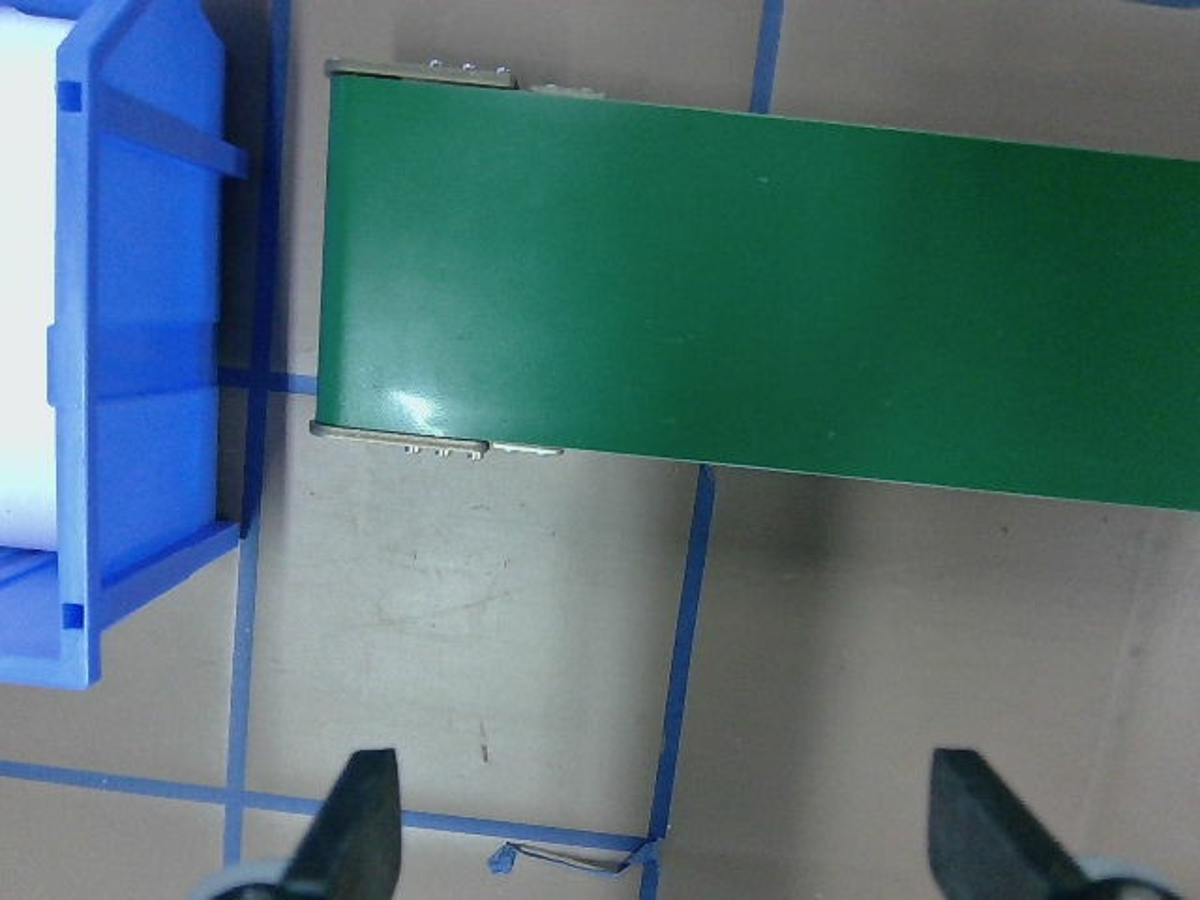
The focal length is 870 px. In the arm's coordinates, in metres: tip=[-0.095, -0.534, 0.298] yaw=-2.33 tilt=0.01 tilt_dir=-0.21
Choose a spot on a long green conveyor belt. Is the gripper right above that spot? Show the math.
Long green conveyor belt: pixel (735, 289)
Where the gripper would land: (635, 501)
Offset right in the picture ≈ 0.044 m
Offset up in the picture ≈ 0.104 m
Picture right, in the arm's axes = (cos(yaw), sin(yaw)) = (cos(-2.33), sin(-2.33)) = (-0.688, -0.725)
Picture up, in the arm's axes = (-sin(yaw), cos(yaw)) = (0.725, -0.688)
Move = offset right * picture right + offset up * picture up = 0.044 * (-0.688, -0.725) + 0.104 * (0.725, -0.688) = (0.045, -0.103) m
Goal = tip + move = (-0.095, -0.534) + (0.045, -0.103) = (-0.050, -0.637) m
Distance to move = sqrt(0.045^2 + (-0.103)^2) = 0.112 m
Lined up (within 0.02 m)? 0.112 >= 0.02, so no
